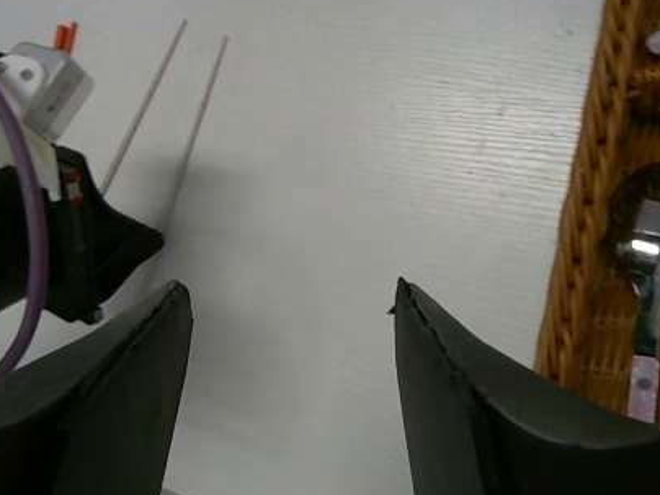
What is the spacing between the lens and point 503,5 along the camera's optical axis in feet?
1.207

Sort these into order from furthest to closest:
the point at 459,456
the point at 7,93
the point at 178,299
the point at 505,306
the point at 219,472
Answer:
the point at 219,472 > the point at 505,306 > the point at 7,93 > the point at 178,299 > the point at 459,456

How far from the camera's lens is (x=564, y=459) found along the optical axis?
0.051 m

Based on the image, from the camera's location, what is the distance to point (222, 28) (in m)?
0.447

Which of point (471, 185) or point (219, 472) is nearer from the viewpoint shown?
point (471, 185)

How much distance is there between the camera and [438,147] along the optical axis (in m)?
0.378

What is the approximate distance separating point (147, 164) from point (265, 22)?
0.134m

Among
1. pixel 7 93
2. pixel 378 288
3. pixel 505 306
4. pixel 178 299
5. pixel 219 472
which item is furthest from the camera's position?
pixel 219 472

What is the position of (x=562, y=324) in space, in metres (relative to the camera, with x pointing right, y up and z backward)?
(0.105, -0.034, -0.291)

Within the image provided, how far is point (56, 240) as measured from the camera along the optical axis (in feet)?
1.120

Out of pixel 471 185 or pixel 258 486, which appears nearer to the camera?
pixel 471 185

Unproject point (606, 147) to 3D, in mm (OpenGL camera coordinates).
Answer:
(125, 45, -289)

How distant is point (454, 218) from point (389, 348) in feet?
0.282

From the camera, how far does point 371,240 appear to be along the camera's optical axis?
15.43 inches

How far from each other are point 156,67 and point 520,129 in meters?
0.269

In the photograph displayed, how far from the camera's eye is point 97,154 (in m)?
0.487

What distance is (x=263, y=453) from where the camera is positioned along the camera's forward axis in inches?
16.24

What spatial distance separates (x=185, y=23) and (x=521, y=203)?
275 mm

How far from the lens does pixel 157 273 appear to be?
1.497 feet

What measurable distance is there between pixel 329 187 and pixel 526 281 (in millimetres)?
133

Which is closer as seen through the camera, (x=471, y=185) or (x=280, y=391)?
(x=471, y=185)

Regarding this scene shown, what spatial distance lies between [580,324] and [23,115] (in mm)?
285

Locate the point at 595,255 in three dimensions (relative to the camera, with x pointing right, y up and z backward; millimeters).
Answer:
(123, -4, -297)
